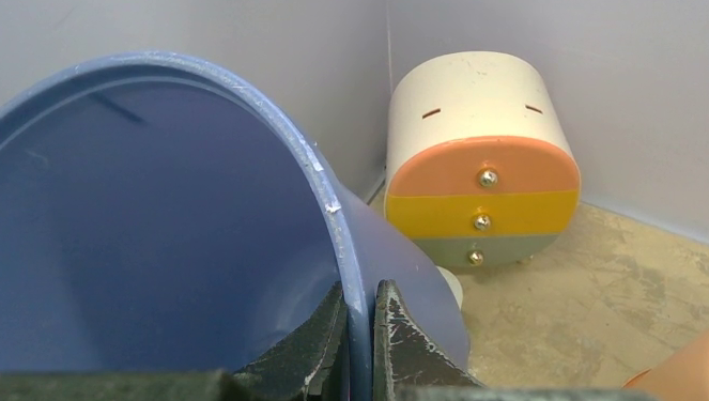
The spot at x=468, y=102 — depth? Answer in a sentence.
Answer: I'd say 506 mm.
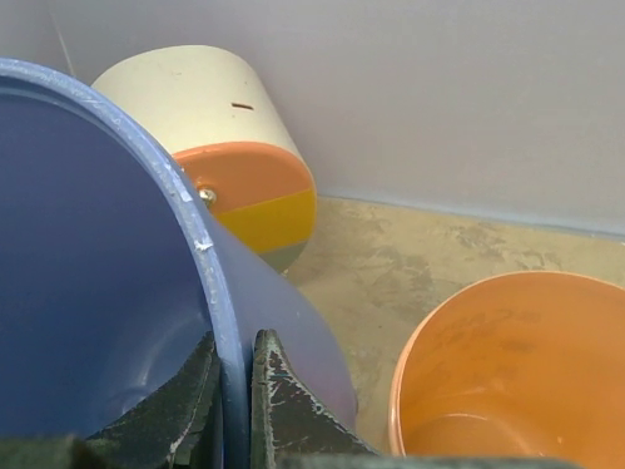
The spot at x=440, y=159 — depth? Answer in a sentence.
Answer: I'd say 711 mm.
